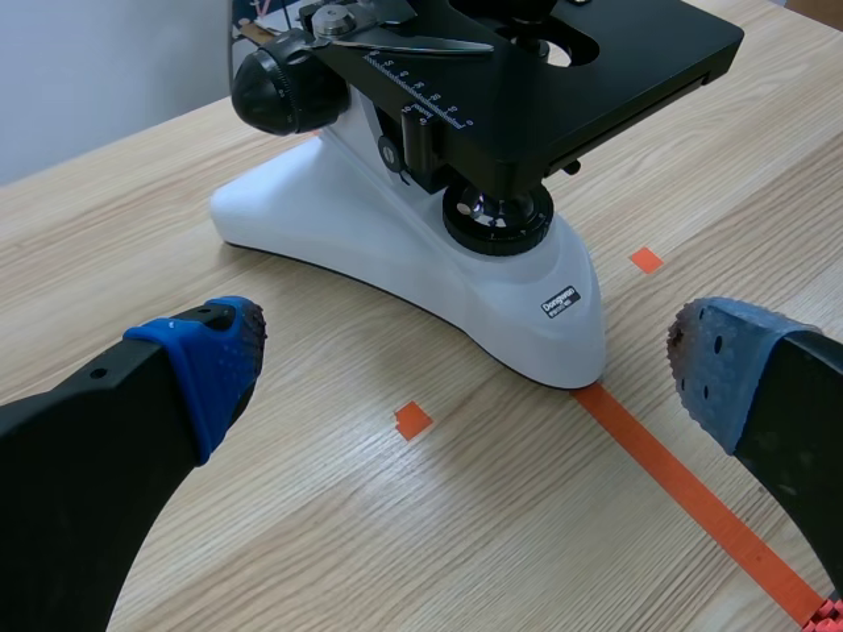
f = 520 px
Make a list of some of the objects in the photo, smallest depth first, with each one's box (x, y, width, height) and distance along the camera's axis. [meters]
- orange tape strip: [573, 384, 252, 241], 0.277 m
- orange tape strip: [395, 402, 37, 39], 0.321 m
- orange tape square: [630, 248, 33, 26], 0.389 m

